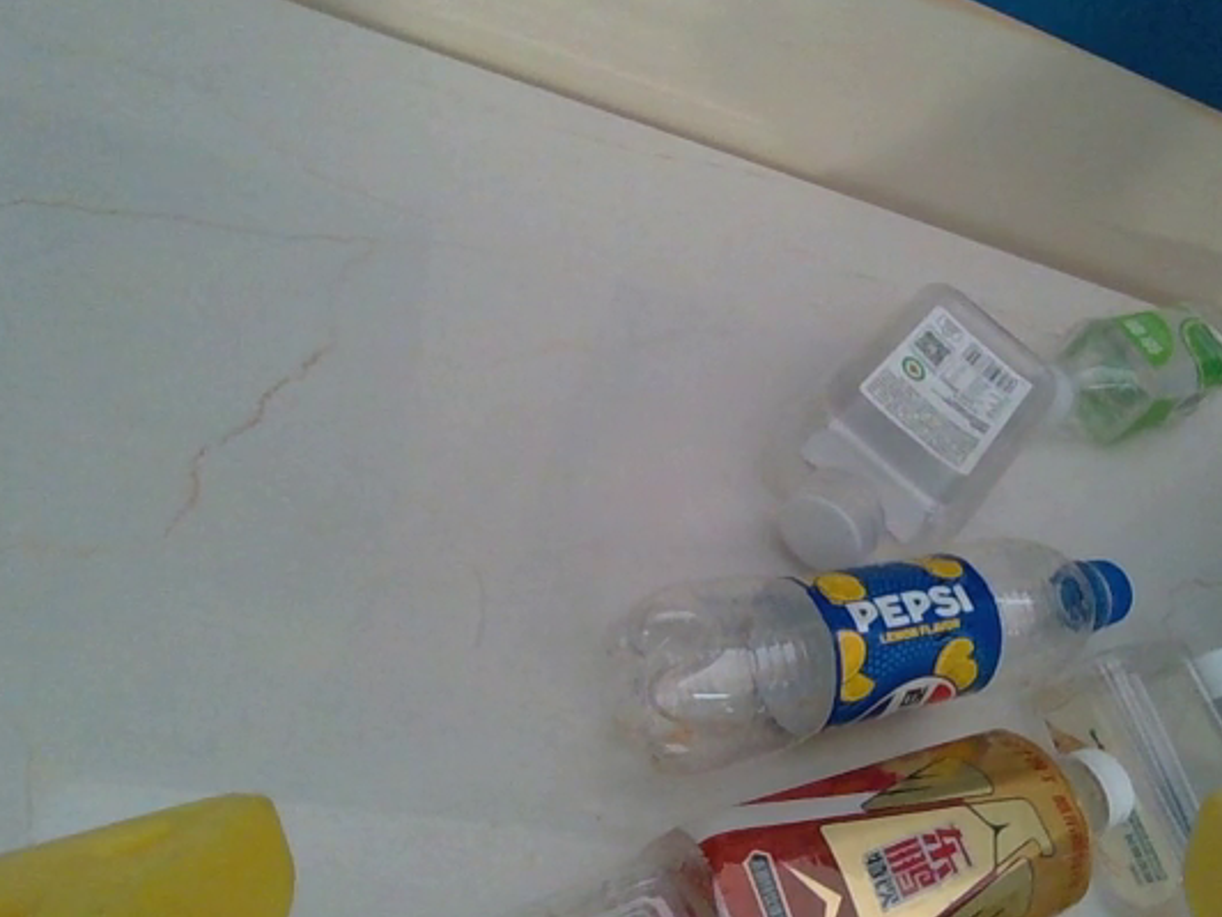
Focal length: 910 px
Scanning the picture right to left like Arabic text, which would you reach first, the white cap at (1106, 768) or the blue-labelled bottle at (738, 669)? Format: JSON -> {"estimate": "the white cap"}
Would sliding the blue-labelled bottle at (738, 669) rightward in the image start closing the horizontal gap to the white cap at (1106, 768)? Format: JSON -> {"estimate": "yes"}
